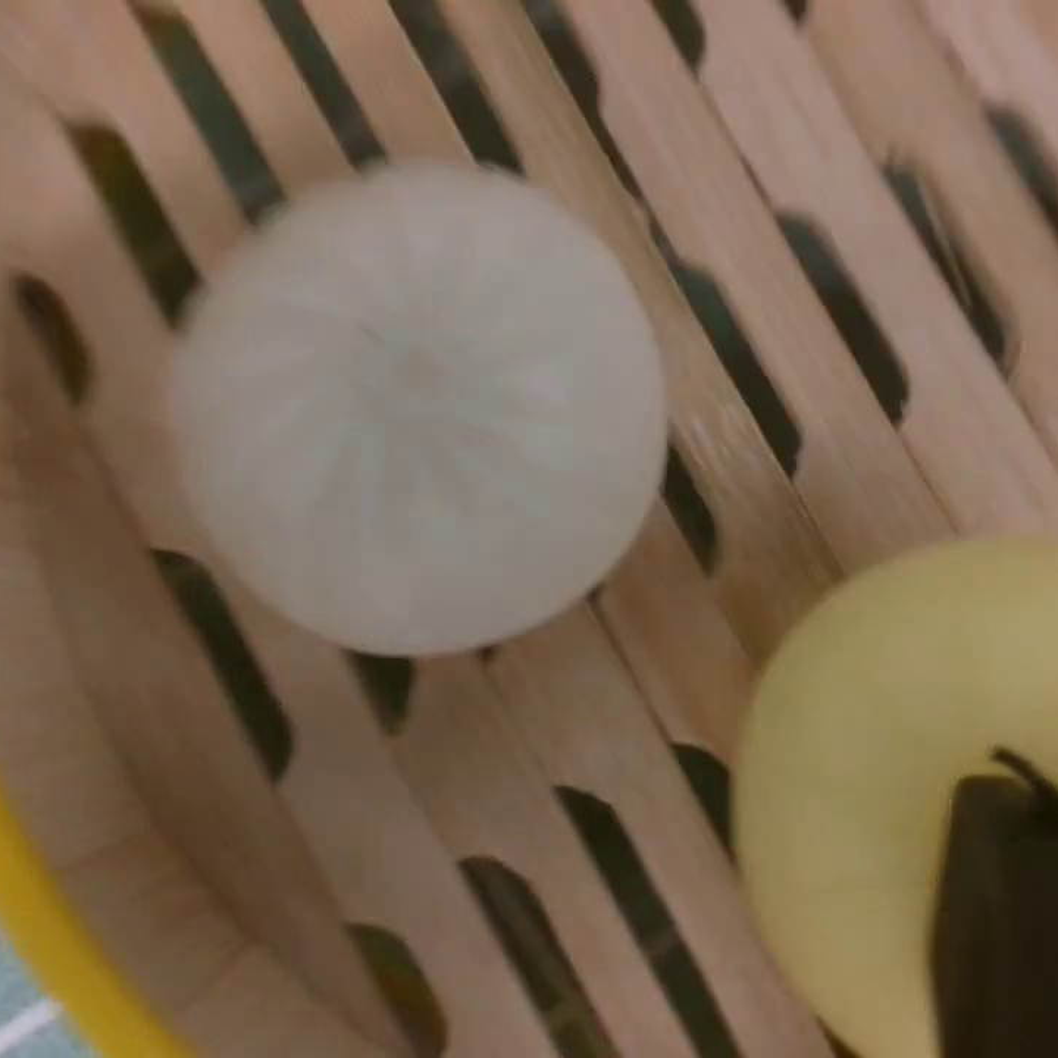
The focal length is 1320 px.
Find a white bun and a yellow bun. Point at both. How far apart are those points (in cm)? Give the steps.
White bun: at (418, 406), depth ≈ 12.6 cm
Yellow bun: at (955, 661), depth ≈ 12.4 cm
Difference in the image plane ≈ 5.6 cm
Depth difference = 12.6 − 12.4 = 0.2 cm
Total distance = √(difference in the image plane² + depth difference²) = √(5.6² + 0.2²) = 5.6 cm
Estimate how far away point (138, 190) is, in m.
0.161
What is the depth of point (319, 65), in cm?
16.5
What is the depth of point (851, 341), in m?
0.160
